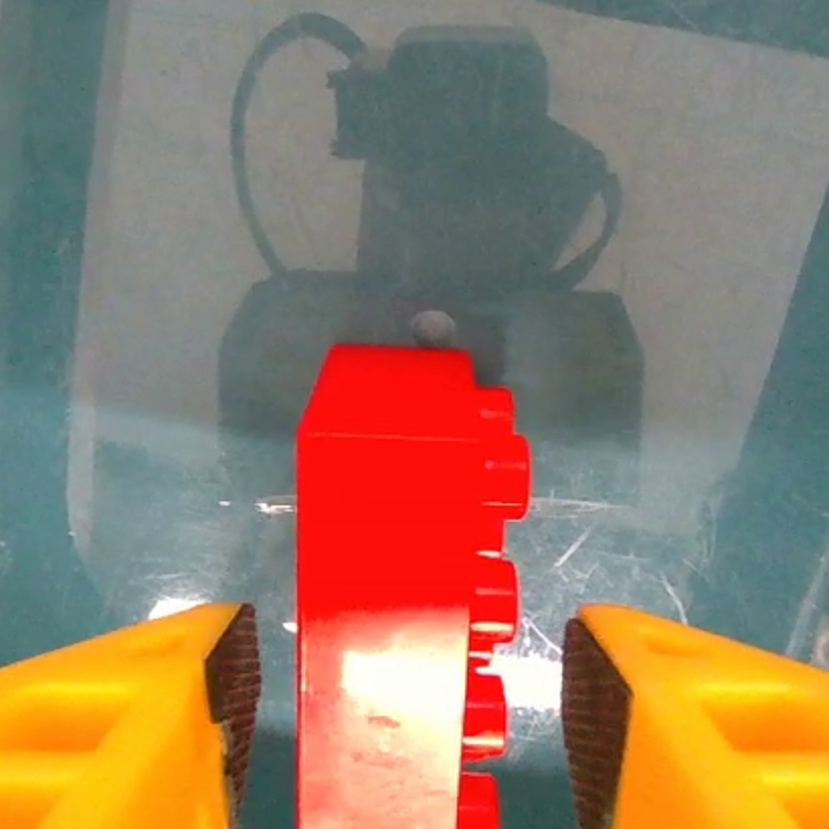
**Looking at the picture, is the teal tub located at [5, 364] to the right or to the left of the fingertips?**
left

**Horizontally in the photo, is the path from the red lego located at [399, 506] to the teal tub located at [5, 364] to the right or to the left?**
left

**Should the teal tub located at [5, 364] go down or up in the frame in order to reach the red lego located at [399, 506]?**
down

